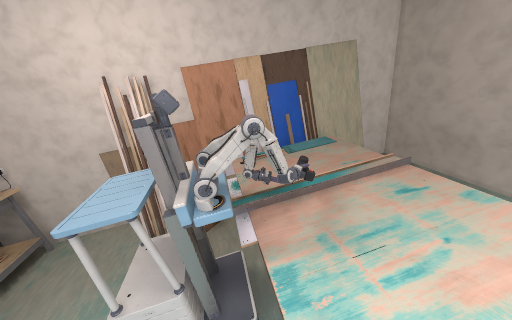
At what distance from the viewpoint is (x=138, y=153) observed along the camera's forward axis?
2.178 metres

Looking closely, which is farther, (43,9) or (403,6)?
(403,6)

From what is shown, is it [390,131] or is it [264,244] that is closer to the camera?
[264,244]

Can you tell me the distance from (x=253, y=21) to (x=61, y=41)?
195.9 cm

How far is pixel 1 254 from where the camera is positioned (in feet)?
6.545

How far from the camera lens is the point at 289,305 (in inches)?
25.57

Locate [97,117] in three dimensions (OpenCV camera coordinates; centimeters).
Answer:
(-180.3, -48.3, 209.8)

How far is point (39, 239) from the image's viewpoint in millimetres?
2234

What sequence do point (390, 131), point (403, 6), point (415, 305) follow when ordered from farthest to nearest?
point (390, 131), point (403, 6), point (415, 305)

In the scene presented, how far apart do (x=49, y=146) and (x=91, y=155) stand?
1.290 ft

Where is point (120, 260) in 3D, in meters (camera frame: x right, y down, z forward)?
(-1.478, 1.097, 2.013)

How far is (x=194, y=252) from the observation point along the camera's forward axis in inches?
37.43

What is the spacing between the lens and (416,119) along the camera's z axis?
2641mm

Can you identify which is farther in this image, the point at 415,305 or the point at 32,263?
the point at 32,263

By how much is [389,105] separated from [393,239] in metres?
2.942

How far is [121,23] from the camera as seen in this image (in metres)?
1.871

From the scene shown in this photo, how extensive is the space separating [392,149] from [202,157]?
3.328 m

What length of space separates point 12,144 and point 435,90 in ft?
16.316

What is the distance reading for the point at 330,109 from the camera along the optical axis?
259.3 cm

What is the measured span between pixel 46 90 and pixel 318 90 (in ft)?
10.120

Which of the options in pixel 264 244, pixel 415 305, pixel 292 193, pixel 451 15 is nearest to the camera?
pixel 415 305

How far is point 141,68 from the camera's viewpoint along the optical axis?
203.9 cm

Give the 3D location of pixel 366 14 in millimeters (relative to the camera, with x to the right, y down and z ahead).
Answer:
(1445, -1902, 2412)
